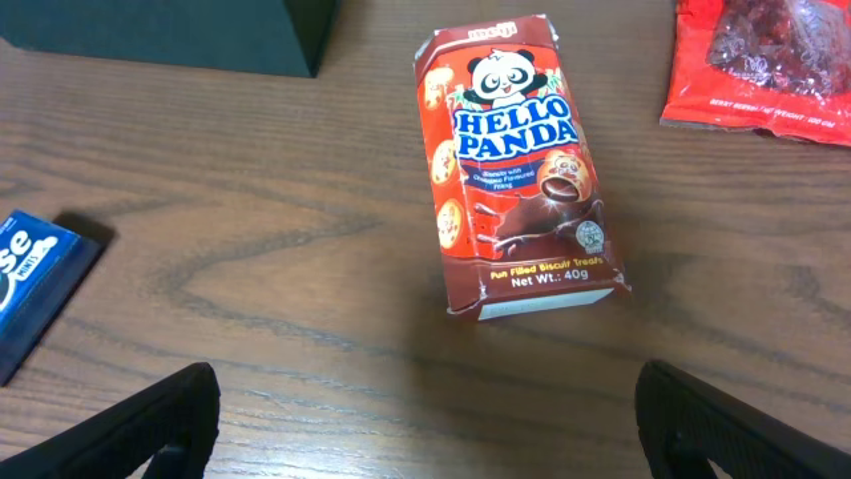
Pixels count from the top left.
> Nudging the small blue packet at pixel column 32, row 288 sideways with fingers on its left side in the camera's view: toward the gripper or away from the gripper?
Toward the gripper.
> Which image half, right or left, should the arm drop a lid in so it shares a side with the part of the red bag at pixel column 770, row 67?
Right.
